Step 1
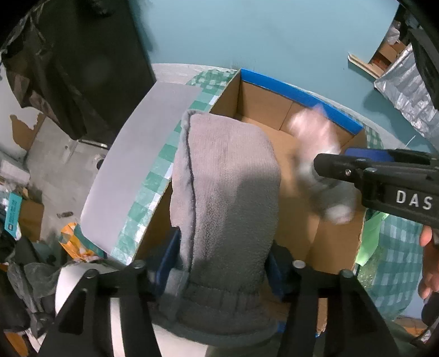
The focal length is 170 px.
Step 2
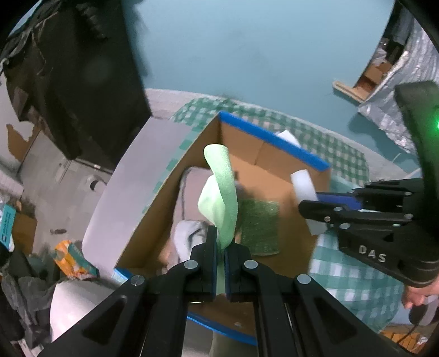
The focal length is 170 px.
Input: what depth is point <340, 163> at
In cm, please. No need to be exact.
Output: The camera sees point <340, 163> at a depth of 82 cm.
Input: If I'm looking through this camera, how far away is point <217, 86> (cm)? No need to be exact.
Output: Point <217, 86> has a depth from the camera of 81 cm.
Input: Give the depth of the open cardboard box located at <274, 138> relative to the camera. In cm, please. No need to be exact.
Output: The depth of the open cardboard box located at <274, 138> is 28 cm.
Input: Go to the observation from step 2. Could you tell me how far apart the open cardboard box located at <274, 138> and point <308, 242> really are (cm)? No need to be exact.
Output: As the crow flies, the open cardboard box located at <274, 138> to point <308, 242> is 18 cm.
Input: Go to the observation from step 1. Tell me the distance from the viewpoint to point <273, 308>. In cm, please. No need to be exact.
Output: The distance from the camera to point <273, 308> is 18 cm.
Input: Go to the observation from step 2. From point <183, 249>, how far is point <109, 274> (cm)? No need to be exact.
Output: distance from point <183, 249> to point <109, 274> is roughly 20 cm
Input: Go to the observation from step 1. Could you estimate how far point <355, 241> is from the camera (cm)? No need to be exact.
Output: Point <355, 241> is at a depth of 15 cm.
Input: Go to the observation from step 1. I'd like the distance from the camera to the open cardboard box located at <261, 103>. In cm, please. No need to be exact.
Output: From the lens, the open cardboard box located at <261, 103> is about 28 cm away.
